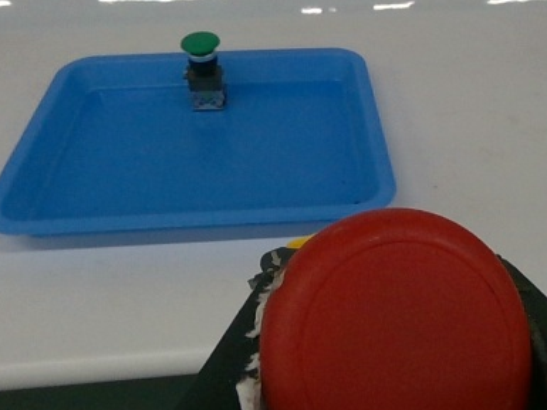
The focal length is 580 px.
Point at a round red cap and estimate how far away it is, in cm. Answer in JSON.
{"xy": [395, 329], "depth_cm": 7.1}
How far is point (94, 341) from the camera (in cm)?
40.1
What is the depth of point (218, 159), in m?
0.545
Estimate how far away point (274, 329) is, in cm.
7.1
